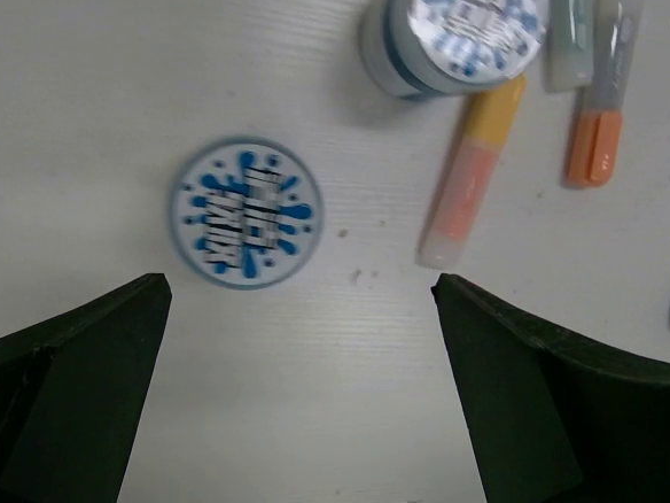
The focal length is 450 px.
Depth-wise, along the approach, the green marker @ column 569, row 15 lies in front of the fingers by eighteen centimetres.
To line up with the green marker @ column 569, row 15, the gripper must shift right.
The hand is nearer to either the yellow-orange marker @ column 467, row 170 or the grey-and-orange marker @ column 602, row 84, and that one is the yellow-orange marker.
